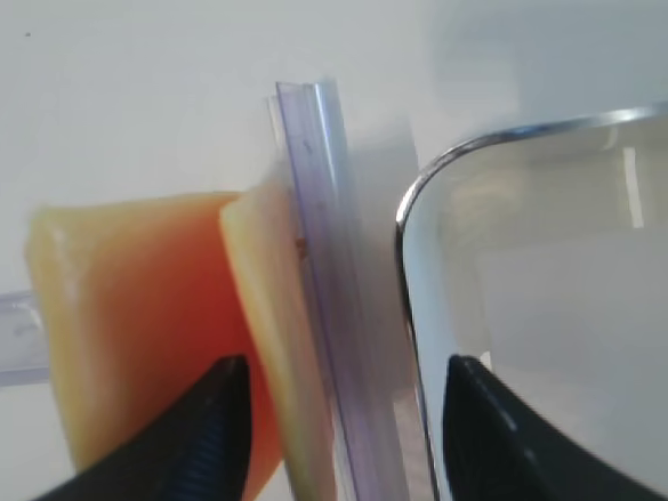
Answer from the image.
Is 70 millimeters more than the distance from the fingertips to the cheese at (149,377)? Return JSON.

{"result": true}

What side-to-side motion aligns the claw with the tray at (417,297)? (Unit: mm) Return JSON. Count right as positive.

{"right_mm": 23}

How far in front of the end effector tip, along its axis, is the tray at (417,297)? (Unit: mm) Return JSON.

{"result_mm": 56}

